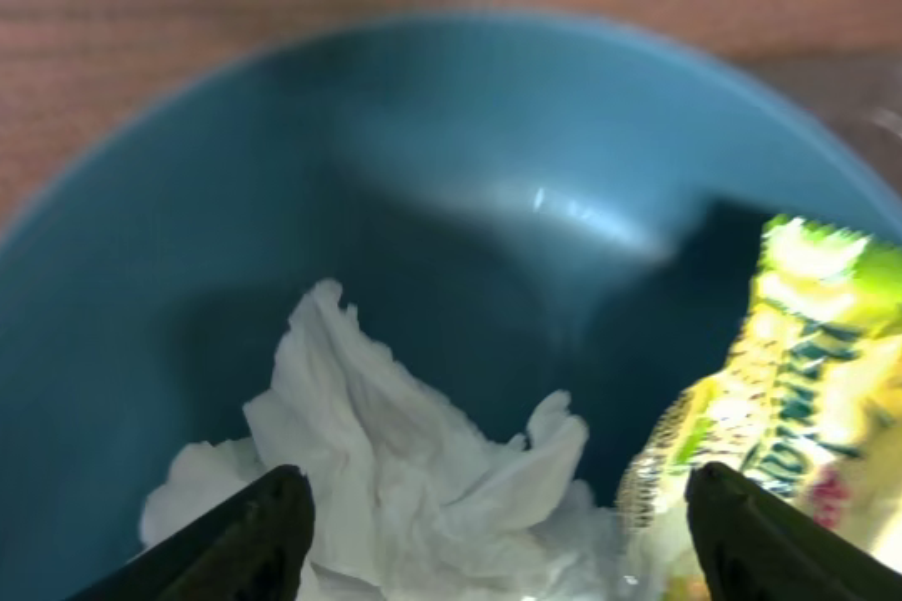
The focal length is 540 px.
Vertically, in the tool's frame, how far is it from the tool tip's line to the snack wrapper @ (832, 411)?
Answer: It's 0.7 cm up.
Please tell me the depth of the blue bowl @ (523, 169) as seen from the camera.
Answer: Roughly 12.9 cm from the viewpoint.
is the gripper right of the snack wrapper @ (832, 411)
(Y/N)
Answer: N
How big a vertical shift, in the gripper's frame, aims the gripper at the blue bowl @ (523, 169)?
Answer: 4.4 cm up relative to the gripper axis.
How much more must the gripper move forward for its fingers to be level with the snack wrapper @ (832, 411)?
Answer: I'd say 1.3 cm.
